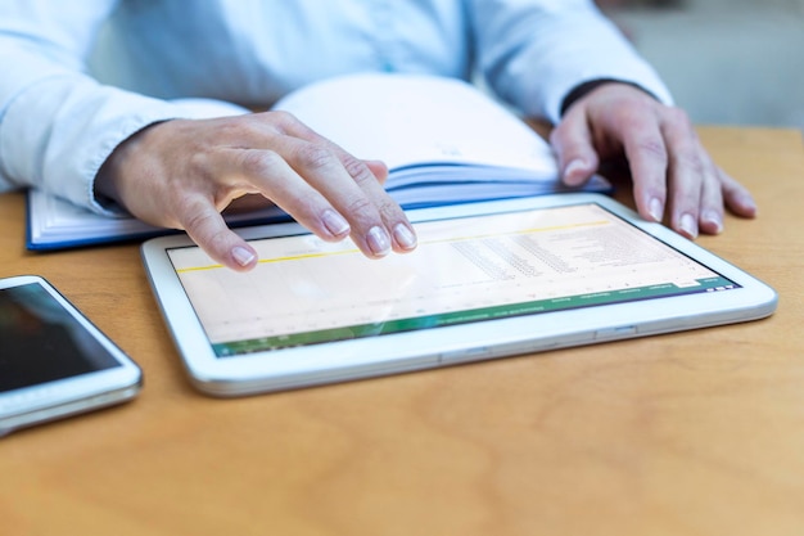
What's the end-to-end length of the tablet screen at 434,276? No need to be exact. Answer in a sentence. A ruler laid along the tablet screen at 434,276 would read about 220 millimeters.
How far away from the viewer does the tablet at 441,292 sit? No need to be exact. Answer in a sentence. By my estimate, the tablet at 441,292 is 533 millimeters from the camera.
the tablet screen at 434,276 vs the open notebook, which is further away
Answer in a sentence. Between the tablet screen at 434,276 and the open notebook, the object deeper in the scene is the open notebook.
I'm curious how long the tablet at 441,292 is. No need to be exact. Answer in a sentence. The estimate for the length of the tablet at 441,292 is 241 millimeters.
